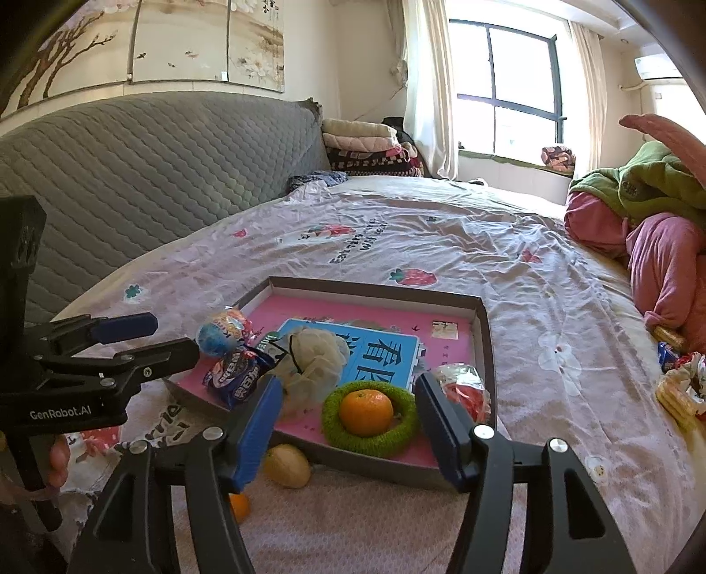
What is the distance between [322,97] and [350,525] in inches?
105.38

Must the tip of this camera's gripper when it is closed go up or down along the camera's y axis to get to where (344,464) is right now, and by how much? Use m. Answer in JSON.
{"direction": "down", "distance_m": 0.070}

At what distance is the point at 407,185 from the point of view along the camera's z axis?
49.52 inches

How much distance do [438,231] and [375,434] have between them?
537mm

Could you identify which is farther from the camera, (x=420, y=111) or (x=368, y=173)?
(x=420, y=111)

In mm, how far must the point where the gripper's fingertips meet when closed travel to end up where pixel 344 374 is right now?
132

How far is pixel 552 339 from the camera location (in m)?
0.274

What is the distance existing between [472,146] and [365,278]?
3.097m

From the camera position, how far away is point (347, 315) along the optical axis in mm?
345

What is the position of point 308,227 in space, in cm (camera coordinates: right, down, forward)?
(-10.5, -20.2, 64.7)

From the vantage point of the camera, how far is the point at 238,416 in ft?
0.285

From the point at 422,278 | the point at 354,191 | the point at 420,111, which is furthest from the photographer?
the point at 420,111

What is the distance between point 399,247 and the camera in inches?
20.77

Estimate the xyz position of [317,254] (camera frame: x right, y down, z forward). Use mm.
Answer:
(-65, -106, 518)

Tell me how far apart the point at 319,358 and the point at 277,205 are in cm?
74.5

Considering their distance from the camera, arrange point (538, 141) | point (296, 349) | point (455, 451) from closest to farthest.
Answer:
1. point (455, 451)
2. point (296, 349)
3. point (538, 141)

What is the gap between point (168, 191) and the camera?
2.207ft

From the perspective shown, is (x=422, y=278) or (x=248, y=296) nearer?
(x=248, y=296)

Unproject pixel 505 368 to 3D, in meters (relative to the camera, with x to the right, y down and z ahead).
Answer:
(0.164, 0.063, 0.248)

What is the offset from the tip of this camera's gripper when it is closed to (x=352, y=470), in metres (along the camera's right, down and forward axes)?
(0.000, 0.078, 0.040)

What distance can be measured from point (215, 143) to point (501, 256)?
1047 millimetres

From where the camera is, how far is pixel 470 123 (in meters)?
2.428

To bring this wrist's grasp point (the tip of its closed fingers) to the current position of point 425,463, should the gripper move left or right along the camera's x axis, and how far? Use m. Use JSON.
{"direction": "right", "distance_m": 0.053}

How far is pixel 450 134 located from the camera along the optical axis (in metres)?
1.991

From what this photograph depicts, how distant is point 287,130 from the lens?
4.052 ft

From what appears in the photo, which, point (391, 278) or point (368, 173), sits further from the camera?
point (368, 173)

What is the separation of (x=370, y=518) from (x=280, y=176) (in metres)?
1.394
